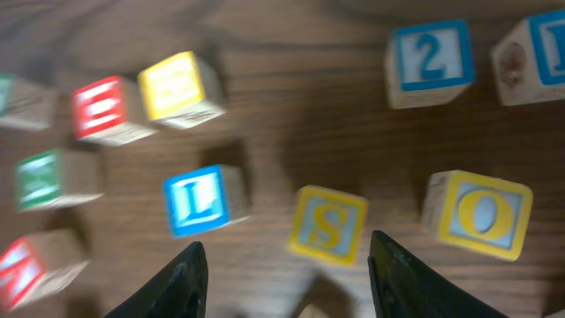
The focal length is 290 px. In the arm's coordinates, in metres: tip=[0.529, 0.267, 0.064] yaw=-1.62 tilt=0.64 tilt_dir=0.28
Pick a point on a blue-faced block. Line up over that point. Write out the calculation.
Blue-faced block: at (205, 193)
Where the gripper would land: (298, 248)
Gap right in the image ≈ -0.046 m
Gap up in the image ≈ 0.025 m
Image right, in the arm's axes = (cos(yaw), sin(yaw)) = (cos(-1.62), sin(-1.62)) = (-0.049, -0.999)
Image up, in the arm's axes = (-sin(yaw), cos(yaw)) = (0.999, -0.049)
Move = gap right × image right + gap up × image up = -0.046 × (-0.049, -0.999) + 0.025 × (0.999, -0.049) = (0.027, 0.045) m
New position = tip + move = (0.529, 0.267) + (0.027, 0.045) = (0.556, 0.312) m
Distance to move = √(0.027² + 0.045²) = 0.052 m
Lined up before the move (within 0.02 m)? 0.052 ≥ 0.02, so no
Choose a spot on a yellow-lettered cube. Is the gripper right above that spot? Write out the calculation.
Yellow-lettered cube: at (332, 210)
Where the gripper would land: (298, 248)
Gap right in the image ≈ 0.015 m
Gap up in the image ≈ 0.017 m
Image right, in the arm's axes = (cos(yaw), sin(yaw)) = (cos(-1.62), sin(-1.62)) = (-0.049, -0.999)
Image up, in the arm's axes = (-sin(yaw), cos(yaw)) = (0.999, -0.049)
Move = gap right × image right + gap up × image up = 0.015 × (-0.049, -0.999) + 0.017 × (0.999, -0.049) = (0.016, -0.016) m
New position = tip + move = (0.529, 0.267) + (0.016, -0.016) = (0.545, 0.251) m
Distance to move = √(0.016² + (-0.016)²) = 0.023 m
Lined up (within 0.02 m)? 0.023 ≥ 0.02, so no
